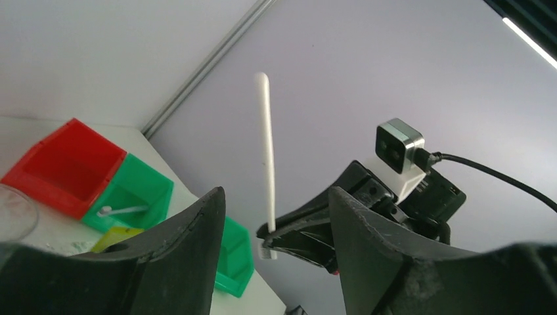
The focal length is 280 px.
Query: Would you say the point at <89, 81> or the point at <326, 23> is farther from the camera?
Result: The point at <326, 23>.
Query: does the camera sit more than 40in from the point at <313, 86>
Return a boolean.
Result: false
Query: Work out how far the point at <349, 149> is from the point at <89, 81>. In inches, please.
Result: That's roughly 25.9in.
